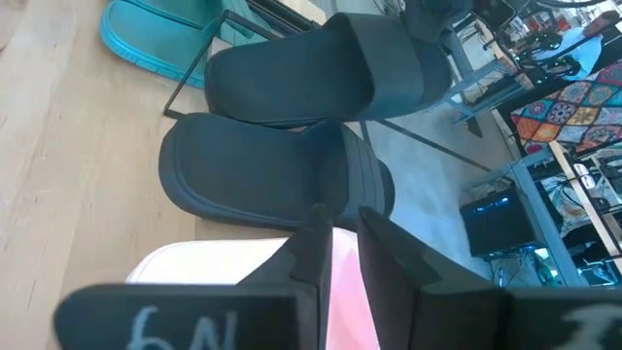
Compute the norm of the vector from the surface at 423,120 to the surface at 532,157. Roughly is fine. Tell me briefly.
Around 1.0m, point to point.

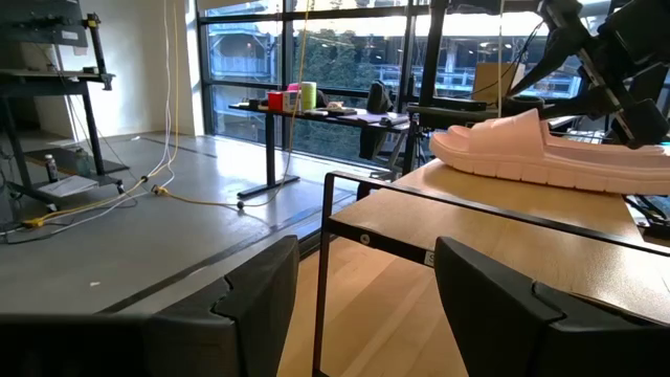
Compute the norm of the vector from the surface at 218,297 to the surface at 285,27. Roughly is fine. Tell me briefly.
Around 4.4m, point to point.

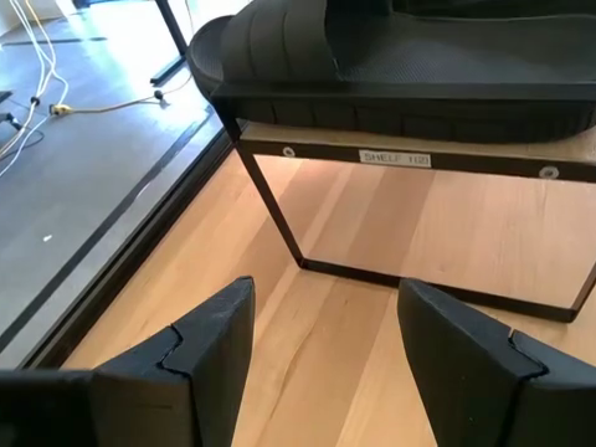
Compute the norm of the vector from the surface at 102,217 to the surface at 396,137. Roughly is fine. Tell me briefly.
Around 1.9m, point to point.

